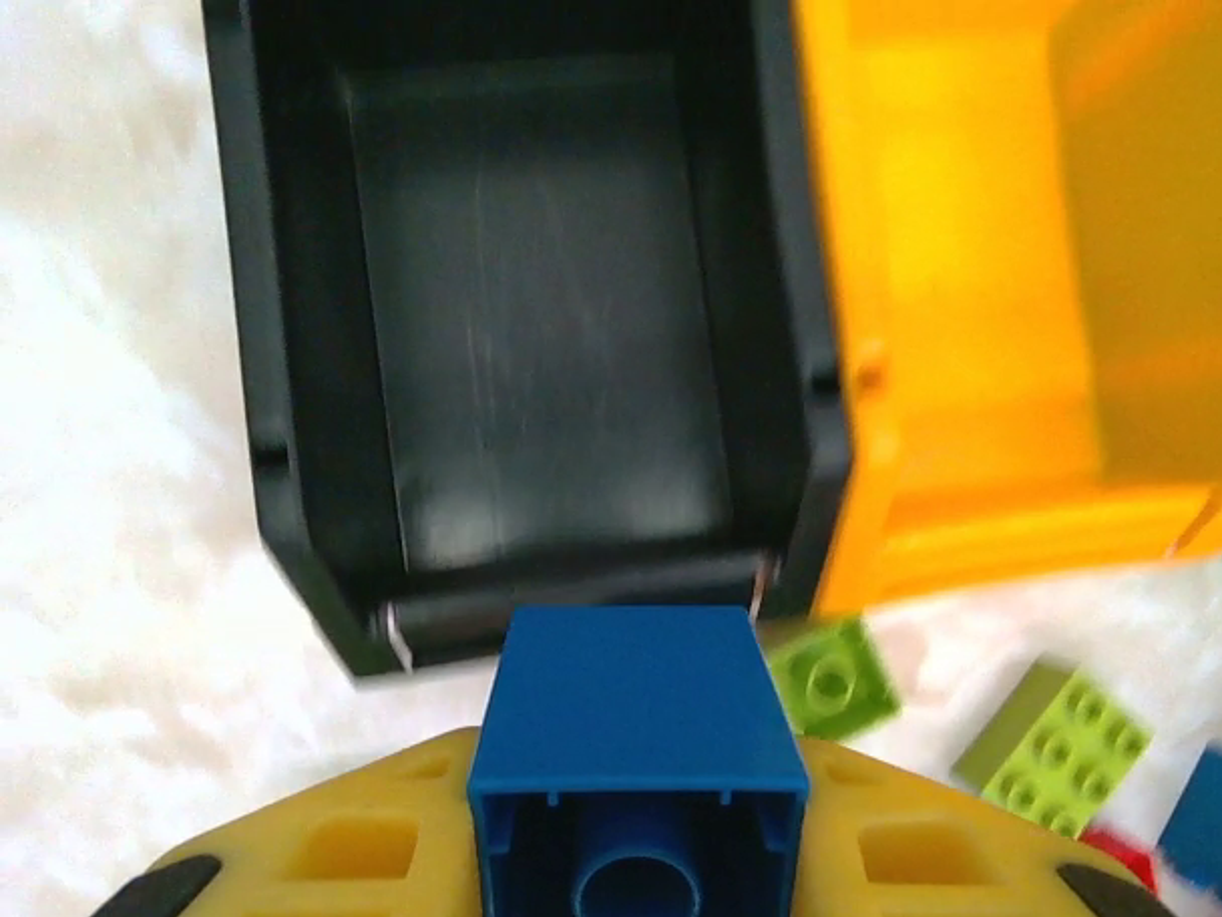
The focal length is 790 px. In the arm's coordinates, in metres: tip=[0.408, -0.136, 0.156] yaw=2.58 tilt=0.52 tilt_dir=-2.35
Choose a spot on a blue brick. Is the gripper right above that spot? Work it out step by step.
Blue brick: pixel (640, 735)
Where the gripper would land: (636, 778)
Gap right in the picture: about -0.003 m
Gap up in the picture: about 0.010 m
Picture right, in the arm's axes = (cos(yaw), sin(yaw)) = (cos(2.58), sin(2.58)) = (-0.846, 0.533)
Picture up, in the arm's axes = (-sin(yaw), cos(yaw)) = (-0.533, -0.846)
Move = gap right * picture right + gap up * picture up = -0.003 * (-0.846, 0.533) + 0.010 * (-0.533, -0.846) = (-0.003, -0.010) m
Target = tip + move = (0.408, -0.136) + (-0.003, -0.010) = (0.405, -0.146) m
Distance to move = sqrt((-0.003)^2 + (-0.010)^2) = 0.010 m
Lined up (within 0.02 m)? 0.010 < 0.02, so yes
